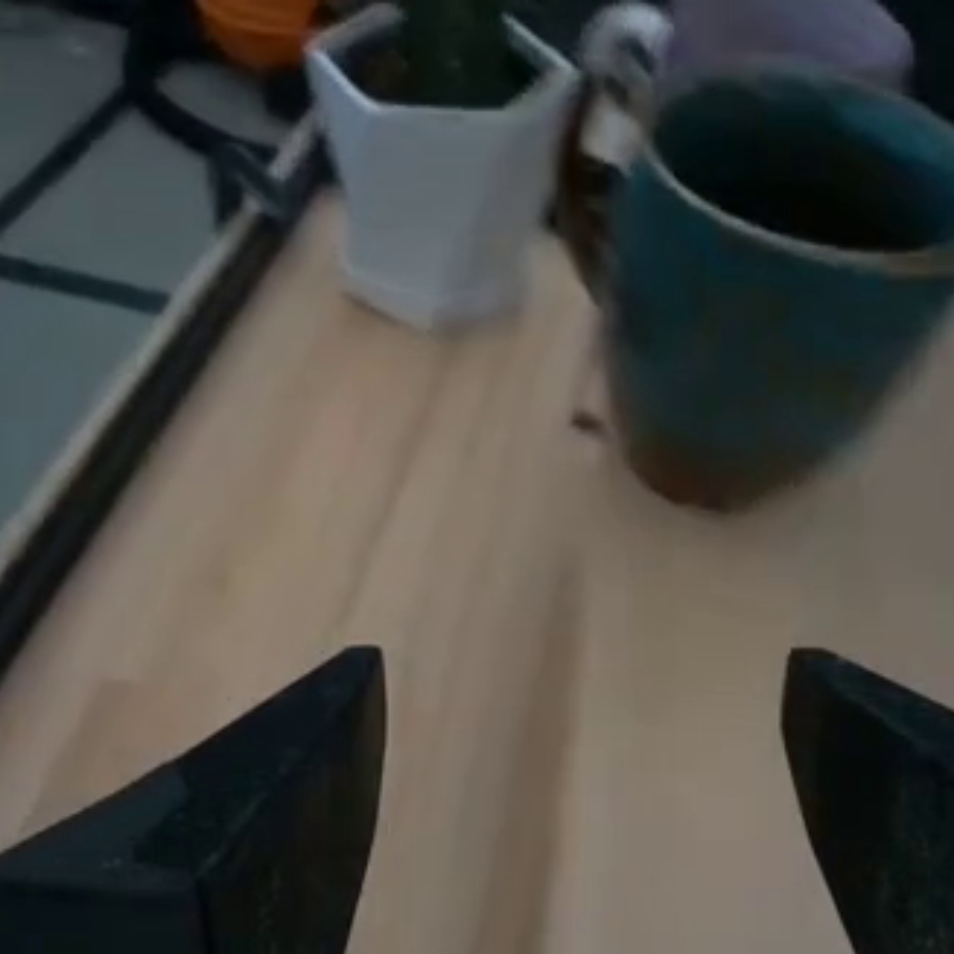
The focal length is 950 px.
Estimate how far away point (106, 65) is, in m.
2.385
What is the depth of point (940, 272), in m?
0.221
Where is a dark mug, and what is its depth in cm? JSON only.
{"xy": [789, 278], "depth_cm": 22.3}
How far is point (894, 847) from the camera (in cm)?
8.3
